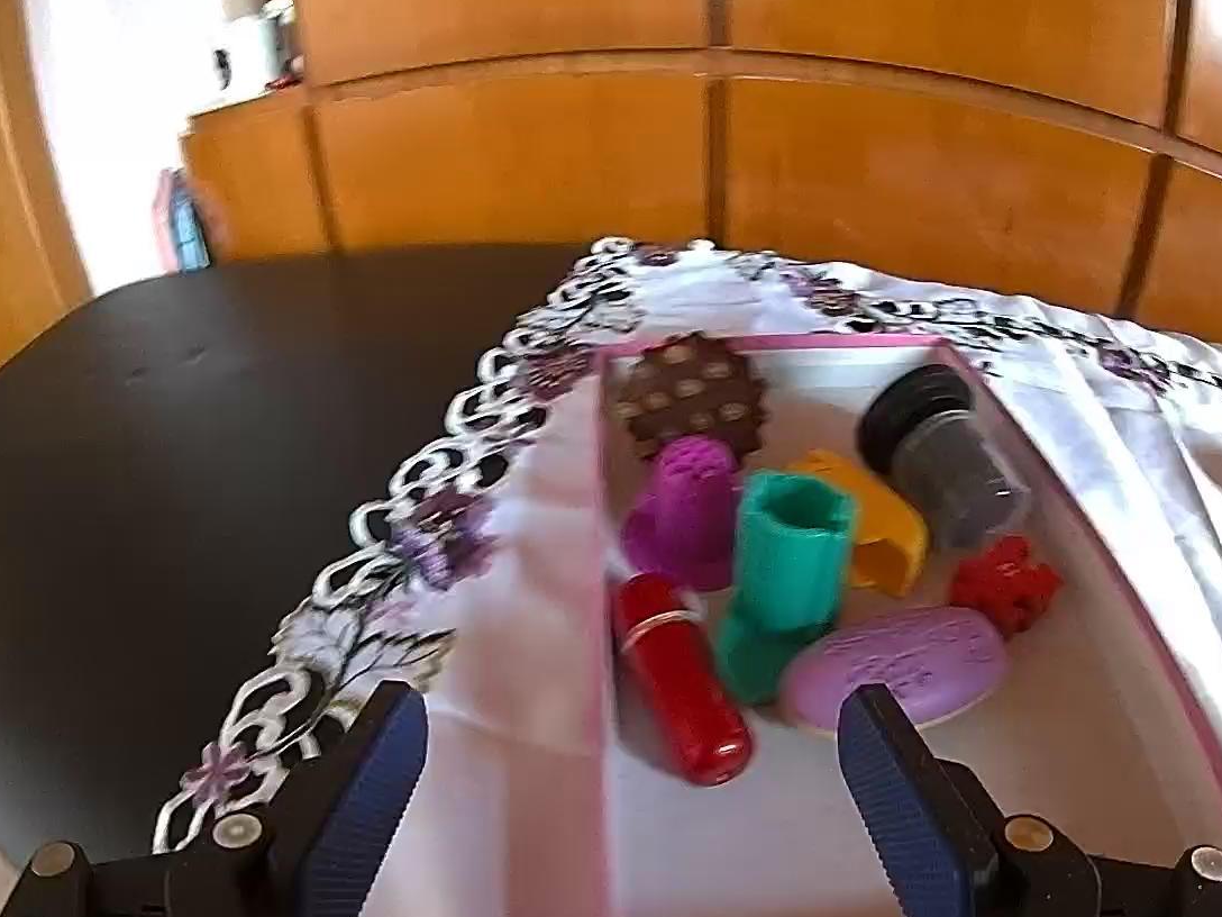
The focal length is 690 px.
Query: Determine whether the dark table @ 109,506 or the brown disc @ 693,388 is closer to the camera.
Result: The brown disc
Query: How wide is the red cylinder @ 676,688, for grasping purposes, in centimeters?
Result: 2.3 cm
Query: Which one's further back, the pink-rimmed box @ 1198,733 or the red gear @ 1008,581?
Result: The red gear
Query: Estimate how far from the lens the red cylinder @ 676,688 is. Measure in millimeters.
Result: 197 mm
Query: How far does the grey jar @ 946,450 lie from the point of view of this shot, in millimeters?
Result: 248 mm
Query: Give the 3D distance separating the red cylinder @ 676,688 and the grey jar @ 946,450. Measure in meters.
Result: 0.141 m
